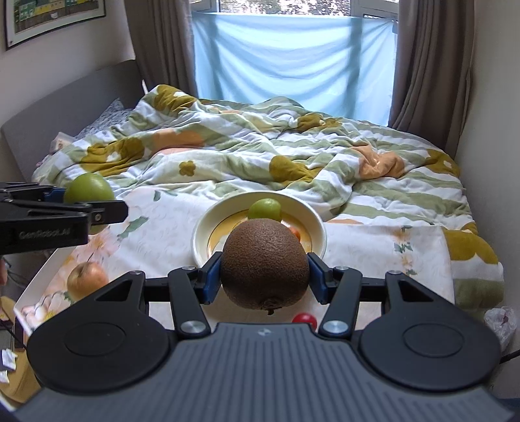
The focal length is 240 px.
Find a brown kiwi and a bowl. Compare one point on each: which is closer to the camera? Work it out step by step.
Brown kiwi: at (264, 264), depth: about 10.5 cm
Bowl: at (228, 211), depth: about 40.8 cm
Depths: 10.5 < 40.8
Answer: brown kiwi
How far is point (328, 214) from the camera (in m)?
0.65
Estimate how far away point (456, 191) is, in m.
0.68
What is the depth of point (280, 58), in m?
1.31
